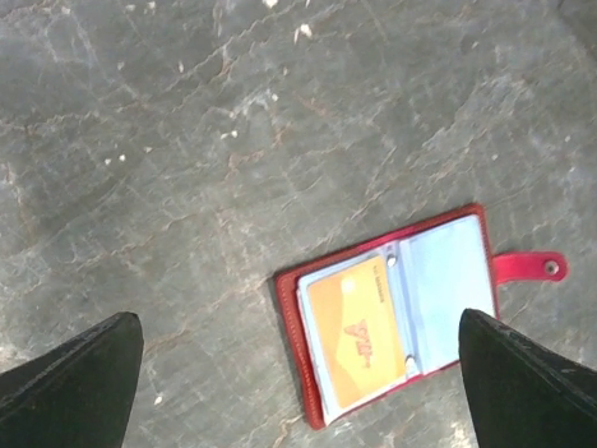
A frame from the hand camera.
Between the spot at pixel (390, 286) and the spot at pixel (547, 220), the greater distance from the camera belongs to the spot at pixel (547, 220).
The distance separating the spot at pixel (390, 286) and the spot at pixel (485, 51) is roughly 169 millimeters.
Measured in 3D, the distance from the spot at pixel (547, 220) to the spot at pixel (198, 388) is 280 millimeters.
